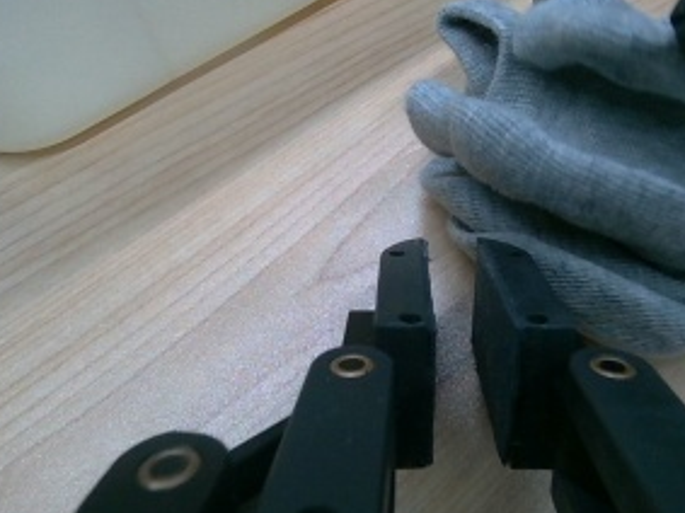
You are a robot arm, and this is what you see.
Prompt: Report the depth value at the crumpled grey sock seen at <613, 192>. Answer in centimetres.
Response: Maybe 8.1 centimetres.

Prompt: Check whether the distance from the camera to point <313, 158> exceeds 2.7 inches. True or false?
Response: true

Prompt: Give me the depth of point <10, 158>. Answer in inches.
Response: I'd say 6.2 inches.

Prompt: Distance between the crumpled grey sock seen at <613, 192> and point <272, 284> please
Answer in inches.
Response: Approximately 3.0 inches.

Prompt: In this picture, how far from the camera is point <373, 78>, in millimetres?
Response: 156 millimetres, roughly.

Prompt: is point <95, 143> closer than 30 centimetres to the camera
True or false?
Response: true

